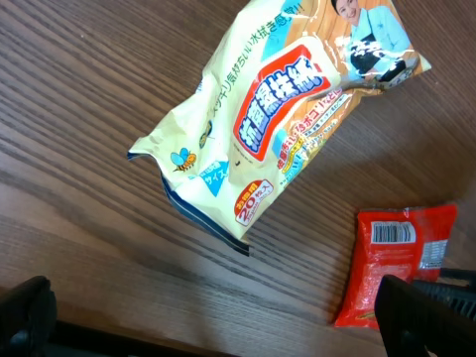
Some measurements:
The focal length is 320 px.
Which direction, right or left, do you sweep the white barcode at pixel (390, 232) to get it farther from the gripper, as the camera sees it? Right
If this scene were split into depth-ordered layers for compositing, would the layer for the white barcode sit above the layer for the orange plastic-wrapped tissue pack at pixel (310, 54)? No
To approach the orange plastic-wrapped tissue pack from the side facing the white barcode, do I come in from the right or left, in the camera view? Right
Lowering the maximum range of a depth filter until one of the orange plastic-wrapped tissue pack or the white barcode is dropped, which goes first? The white barcode
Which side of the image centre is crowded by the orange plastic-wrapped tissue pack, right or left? Right
